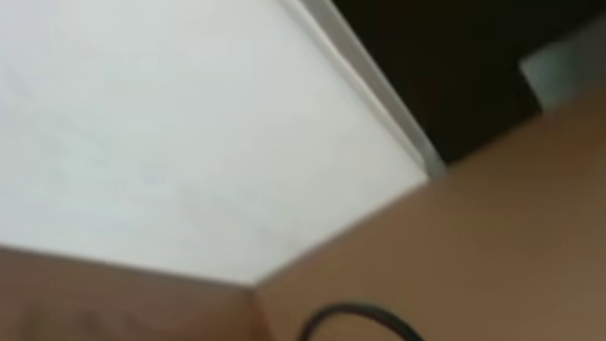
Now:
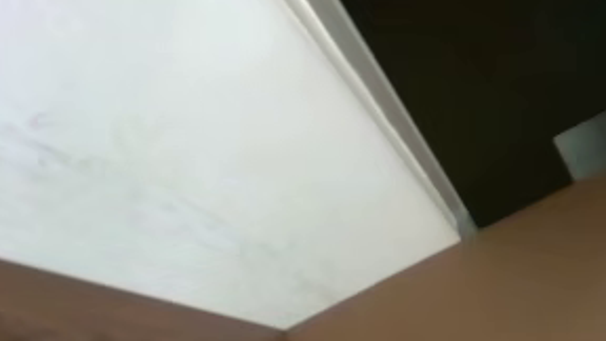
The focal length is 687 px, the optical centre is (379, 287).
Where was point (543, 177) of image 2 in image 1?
[511, 106]
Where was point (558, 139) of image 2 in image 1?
[524, 65]
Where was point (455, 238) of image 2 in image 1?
[422, 177]
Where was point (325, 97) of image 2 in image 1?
[258, 24]
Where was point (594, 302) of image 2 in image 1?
[571, 235]
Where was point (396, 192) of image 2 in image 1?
[353, 130]
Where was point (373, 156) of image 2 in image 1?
[323, 91]
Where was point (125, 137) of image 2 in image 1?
[28, 82]
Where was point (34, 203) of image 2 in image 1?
out of view
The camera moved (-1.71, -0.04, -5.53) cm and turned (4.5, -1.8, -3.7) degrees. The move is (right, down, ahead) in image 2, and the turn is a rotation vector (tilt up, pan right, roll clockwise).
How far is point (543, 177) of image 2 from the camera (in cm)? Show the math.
Same point in image 1: (511, 106)
Lens distortion: small
Without the rotation = (511, 106) rotated by (-4.5, 1.8, 3.7) degrees = (541, 171)
Parallax in y = 171 - 177 = -6 px, too small to triangulate
Depth ≈ 107.3 cm
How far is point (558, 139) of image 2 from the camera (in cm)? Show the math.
Same point in image 1: (524, 65)
Lens distortion: small
Without the rotation = (524, 65) rotated by (-4.5, 1.8, 3.7) degrees = (555, 132)
Parallax in y = 132 - 139 = -7 px, too small to triangulate
Depth ≈ 97.2 cm
